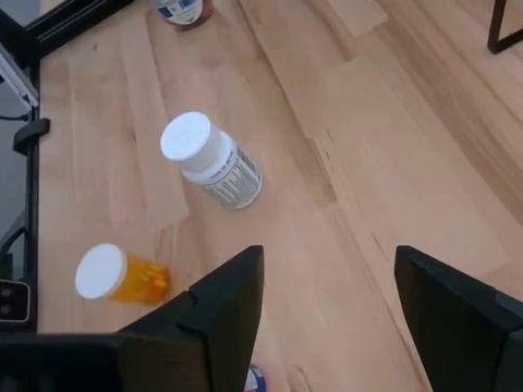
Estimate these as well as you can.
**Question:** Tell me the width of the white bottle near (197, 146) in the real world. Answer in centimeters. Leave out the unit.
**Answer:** 5

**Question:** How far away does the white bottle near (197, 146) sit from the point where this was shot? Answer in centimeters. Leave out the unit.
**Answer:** 26

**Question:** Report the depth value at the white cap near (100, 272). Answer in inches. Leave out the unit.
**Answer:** 11

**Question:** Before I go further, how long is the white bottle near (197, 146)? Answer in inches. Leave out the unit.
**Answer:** 4

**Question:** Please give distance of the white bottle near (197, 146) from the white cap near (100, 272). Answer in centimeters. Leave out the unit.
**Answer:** 13

